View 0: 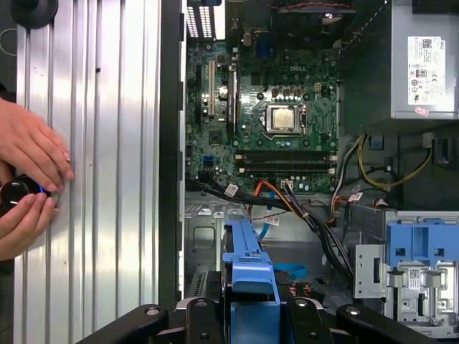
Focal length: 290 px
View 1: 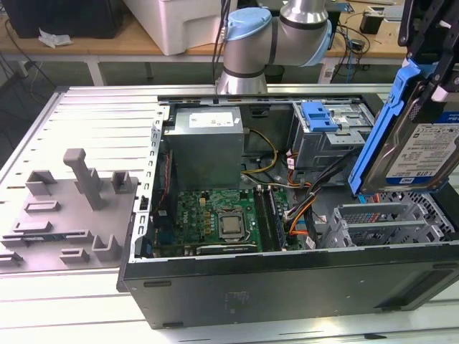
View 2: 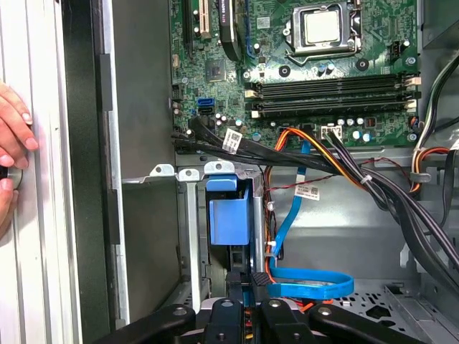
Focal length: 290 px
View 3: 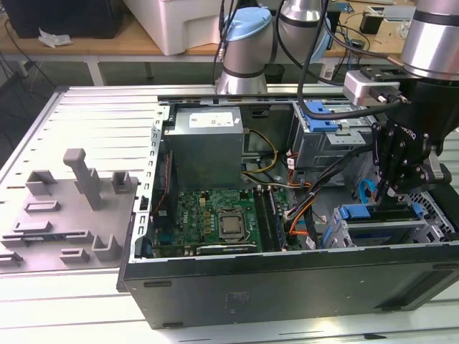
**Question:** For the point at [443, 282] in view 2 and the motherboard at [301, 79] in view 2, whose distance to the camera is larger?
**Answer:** The motherboard at [301, 79] in view 2, it's more distant.

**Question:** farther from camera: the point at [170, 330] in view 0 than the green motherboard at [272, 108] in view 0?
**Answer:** No

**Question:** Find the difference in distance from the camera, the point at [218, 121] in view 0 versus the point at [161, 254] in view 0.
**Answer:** 15.8 cm.

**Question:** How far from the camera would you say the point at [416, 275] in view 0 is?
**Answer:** Its depth is about 31.8 cm.

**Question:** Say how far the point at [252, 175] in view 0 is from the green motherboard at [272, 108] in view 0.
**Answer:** approx 11.3 cm

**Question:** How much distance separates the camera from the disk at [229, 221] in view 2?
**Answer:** 16.3 cm from the camera.

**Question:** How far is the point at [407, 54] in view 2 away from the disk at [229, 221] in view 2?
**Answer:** roughly 24.9 cm

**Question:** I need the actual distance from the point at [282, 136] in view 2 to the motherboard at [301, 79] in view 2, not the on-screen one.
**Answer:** Estimated: 7.2 cm.

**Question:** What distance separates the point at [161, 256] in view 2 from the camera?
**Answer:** Roughly 26.8 cm.

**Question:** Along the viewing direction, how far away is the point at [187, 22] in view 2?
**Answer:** It's roughly 29.9 cm from the lens.

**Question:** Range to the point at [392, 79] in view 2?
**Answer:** Close to 26.6 cm.

